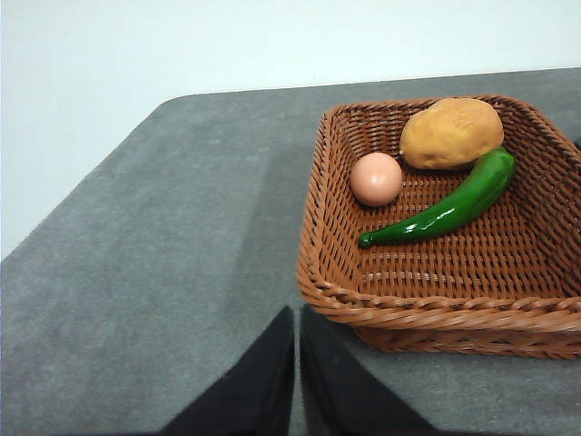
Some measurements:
Scanning the photo bottom row first and moving up, which gets encountered later, the orange-yellow rounded fruit at (451, 133) or the green chilli pepper at (449, 207)?
A. the green chilli pepper
B. the orange-yellow rounded fruit
=> B
If objects in the photo were listed from top to bottom, which of the orange-yellow rounded fruit at (451, 133) or the green chilli pepper at (449, 207) would come later?
A. the orange-yellow rounded fruit
B. the green chilli pepper
=> B
In the picture, is moving to the green chilli pepper at (449, 207) from the centre a move towards or away from the right edge?
A. towards
B. away from
=> A
